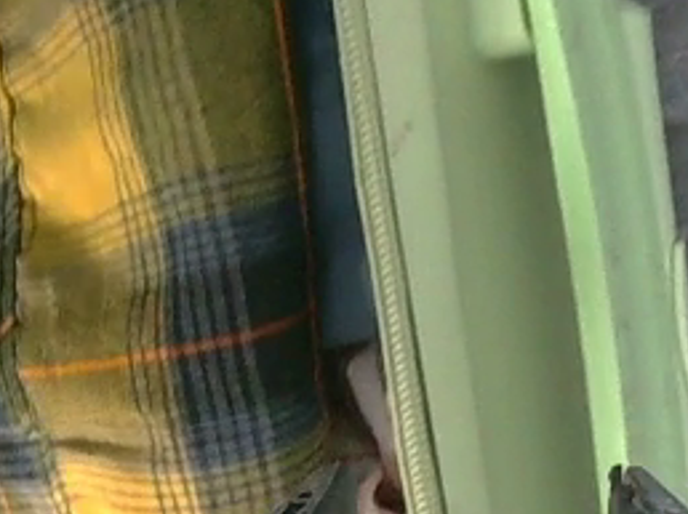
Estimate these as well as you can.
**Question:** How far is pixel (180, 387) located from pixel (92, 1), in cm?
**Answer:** approximately 8.2 centimetres

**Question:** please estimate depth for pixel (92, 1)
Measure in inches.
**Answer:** approximately 9.1 inches

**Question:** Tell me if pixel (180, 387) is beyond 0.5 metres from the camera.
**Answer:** no

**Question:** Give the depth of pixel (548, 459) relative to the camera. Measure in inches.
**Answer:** approximately 8.1 inches

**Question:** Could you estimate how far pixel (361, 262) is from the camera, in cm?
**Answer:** approximately 23.3 centimetres

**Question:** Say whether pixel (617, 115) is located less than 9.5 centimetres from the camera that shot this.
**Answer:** no

